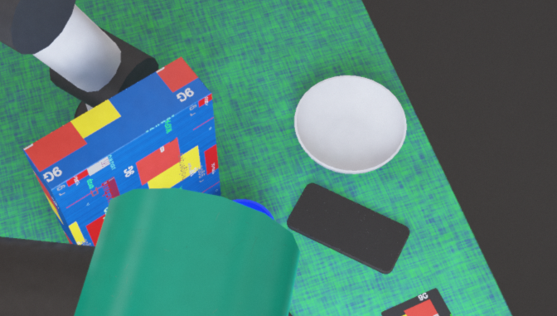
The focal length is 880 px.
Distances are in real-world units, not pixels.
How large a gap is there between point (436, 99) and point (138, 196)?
6.502 feet

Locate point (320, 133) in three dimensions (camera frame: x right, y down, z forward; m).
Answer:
(0.061, -0.037, 1.285)

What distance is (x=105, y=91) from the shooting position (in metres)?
1.103

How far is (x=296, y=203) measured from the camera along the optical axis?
4.030ft

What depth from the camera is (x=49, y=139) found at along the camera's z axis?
3.034 feet

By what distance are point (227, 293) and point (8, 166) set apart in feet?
3.142

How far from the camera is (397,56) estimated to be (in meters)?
2.369

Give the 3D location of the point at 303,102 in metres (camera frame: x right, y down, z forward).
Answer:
(0.037, -0.081, 1.272)

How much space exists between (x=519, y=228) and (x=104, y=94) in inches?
52.53

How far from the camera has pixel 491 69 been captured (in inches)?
92.75

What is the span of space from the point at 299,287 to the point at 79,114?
40.0 centimetres

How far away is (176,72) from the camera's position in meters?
0.967

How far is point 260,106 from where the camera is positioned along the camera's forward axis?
131.0 cm

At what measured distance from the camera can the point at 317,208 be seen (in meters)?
1.224
